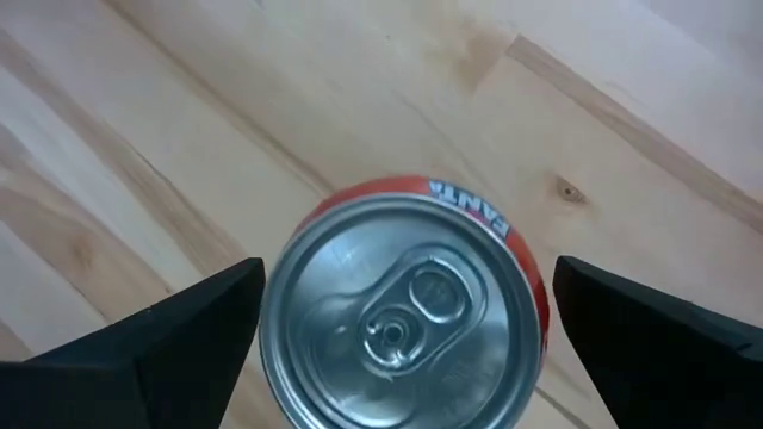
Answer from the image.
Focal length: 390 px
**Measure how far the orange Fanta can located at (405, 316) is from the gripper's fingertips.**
38 mm.

